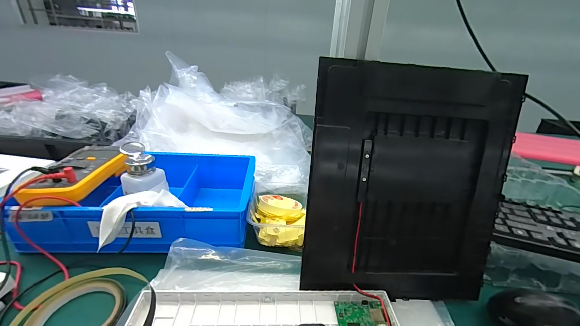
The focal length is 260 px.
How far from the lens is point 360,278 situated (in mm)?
334

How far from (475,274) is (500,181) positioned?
130 mm

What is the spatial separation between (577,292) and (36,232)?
0.791 meters

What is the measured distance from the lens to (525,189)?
0.625 m

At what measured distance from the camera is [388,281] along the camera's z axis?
341 millimetres

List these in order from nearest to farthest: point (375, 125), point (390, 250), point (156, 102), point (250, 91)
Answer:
1. point (375, 125)
2. point (390, 250)
3. point (156, 102)
4. point (250, 91)

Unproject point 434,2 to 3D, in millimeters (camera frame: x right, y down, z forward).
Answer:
(324, -359, 582)

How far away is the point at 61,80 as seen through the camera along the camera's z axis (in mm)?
807

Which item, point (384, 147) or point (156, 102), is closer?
point (384, 147)

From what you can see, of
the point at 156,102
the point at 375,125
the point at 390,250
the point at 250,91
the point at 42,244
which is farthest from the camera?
the point at 250,91

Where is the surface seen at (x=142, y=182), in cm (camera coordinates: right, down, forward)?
(-22.3, 3.0, 39.4)

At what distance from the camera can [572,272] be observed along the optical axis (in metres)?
0.406

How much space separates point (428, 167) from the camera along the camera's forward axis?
31.5cm

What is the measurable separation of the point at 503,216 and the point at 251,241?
1.314ft

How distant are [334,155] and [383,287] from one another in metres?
0.191

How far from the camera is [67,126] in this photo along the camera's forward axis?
63.4cm

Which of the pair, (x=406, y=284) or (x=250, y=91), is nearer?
(x=406, y=284)

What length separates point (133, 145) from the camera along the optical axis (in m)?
0.423

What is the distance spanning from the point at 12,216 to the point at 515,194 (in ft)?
3.191

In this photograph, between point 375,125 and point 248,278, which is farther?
point 248,278

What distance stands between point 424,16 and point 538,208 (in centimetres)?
46.2

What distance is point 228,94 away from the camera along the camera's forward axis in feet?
3.084

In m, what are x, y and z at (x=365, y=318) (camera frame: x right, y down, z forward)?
(0.091, 0.188, 0.315)
